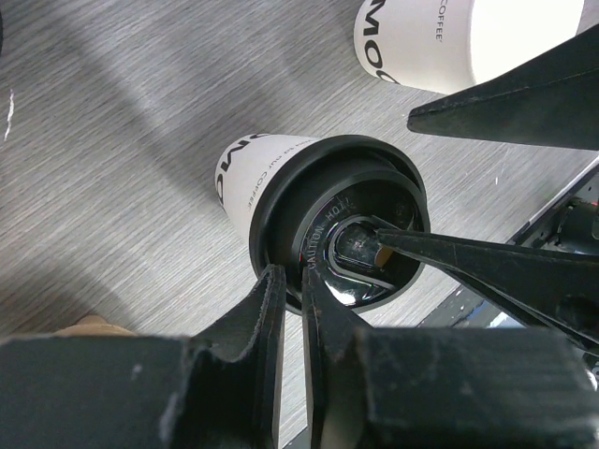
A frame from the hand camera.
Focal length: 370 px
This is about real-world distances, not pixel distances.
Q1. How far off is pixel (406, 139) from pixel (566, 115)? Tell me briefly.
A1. Between pixel (566, 115) and pixel (406, 139), the distance is 0.197 metres.

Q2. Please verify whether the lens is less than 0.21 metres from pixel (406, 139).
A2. No

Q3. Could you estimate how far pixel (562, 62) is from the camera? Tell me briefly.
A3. The depth of pixel (562, 62) is 0.110 metres.

